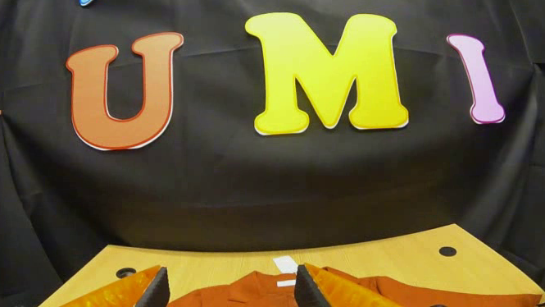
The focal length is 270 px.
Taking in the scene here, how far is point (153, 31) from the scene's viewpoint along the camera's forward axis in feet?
1.806

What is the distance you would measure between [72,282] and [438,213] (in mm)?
1074

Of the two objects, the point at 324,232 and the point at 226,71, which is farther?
the point at 324,232

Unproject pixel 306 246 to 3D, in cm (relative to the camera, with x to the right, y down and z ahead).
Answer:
(10.1, 28.9, 67.8)

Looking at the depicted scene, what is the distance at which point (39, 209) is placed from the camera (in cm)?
57.3

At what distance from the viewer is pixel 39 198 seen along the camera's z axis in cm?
57.3

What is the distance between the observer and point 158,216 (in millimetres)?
619

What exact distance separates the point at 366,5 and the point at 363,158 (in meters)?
0.452

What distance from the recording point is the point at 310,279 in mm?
126

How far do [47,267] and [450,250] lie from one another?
1250 mm

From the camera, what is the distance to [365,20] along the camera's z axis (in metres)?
0.553

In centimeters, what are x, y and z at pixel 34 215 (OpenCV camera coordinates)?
(-74.9, 22.2, 55.5)

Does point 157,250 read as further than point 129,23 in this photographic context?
Yes

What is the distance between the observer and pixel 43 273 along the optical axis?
519mm

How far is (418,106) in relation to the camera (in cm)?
60.1

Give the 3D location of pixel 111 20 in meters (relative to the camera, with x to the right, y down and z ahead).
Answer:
(-0.429, -0.429, 0.540)

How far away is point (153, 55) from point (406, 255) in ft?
2.873

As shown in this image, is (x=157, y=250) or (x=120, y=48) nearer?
(x=120, y=48)

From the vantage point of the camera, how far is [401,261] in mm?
572

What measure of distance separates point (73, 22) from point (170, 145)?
566mm

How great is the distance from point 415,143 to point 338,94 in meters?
0.253
